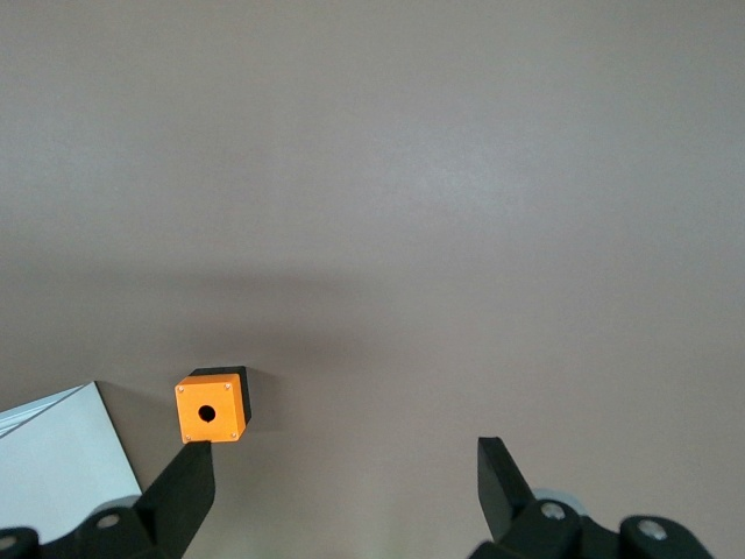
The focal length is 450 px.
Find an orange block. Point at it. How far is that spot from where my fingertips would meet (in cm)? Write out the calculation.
Where the fingertips would meet: at (345, 445), depth ≈ 16.4 cm
Orange block: at (211, 395), depth ≈ 55.3 cm
Ahead = object depth - fingertip depth = 55.3 - 16.4 = 38.9 cm
Right of the fingertips ≈ -19.1 cm
Down from the fingertips ≈ 8.1 cm
Distance = √(ahead² + right² + down²) = √(38.9² + (-19.1)² + 8.1²) = 44.1 cm
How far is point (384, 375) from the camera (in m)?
0.62
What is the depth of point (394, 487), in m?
0.64
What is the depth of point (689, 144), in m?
0.57
